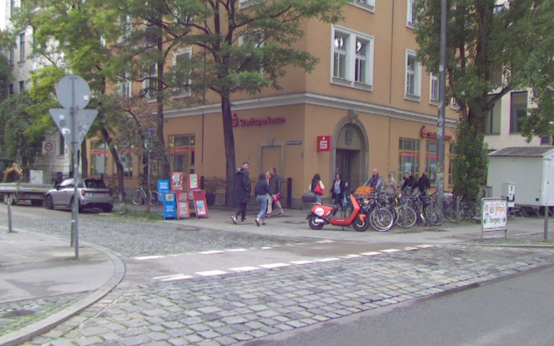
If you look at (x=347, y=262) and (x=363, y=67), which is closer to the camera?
(x=347, y=262)

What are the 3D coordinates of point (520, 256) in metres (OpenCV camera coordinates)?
(4.88, 1.63, 11.98)

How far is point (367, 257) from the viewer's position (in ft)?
34.8

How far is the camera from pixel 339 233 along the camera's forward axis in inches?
582

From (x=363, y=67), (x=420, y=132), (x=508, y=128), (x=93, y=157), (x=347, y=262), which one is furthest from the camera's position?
(x=508, y=128)

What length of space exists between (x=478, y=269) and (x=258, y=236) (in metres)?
5.55

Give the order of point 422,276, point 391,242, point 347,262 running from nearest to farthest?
1. point 422,276
2. point 347,262
3. point 391,242

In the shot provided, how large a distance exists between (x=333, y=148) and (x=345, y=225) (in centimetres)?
787

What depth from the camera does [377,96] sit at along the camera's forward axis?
28280mm

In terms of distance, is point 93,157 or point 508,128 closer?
point 93,157

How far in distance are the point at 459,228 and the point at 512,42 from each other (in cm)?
684

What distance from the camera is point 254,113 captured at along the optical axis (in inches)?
1035

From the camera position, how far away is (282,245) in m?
11.9

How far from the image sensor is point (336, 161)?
25663 mm

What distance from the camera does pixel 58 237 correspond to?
39.4 ft

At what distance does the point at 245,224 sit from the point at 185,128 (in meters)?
14.3

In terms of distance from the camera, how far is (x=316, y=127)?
24.7 metres

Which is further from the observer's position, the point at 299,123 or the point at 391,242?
the point at 299,123

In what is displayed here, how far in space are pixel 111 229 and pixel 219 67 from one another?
8983mm

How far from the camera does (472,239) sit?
46.4 ft

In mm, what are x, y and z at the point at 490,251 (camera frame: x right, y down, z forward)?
(4437, 1594, 12358)

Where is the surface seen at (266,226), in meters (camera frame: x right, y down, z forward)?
(-0.33, 1.52, 16.42)

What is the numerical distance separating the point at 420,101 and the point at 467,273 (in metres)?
23.2
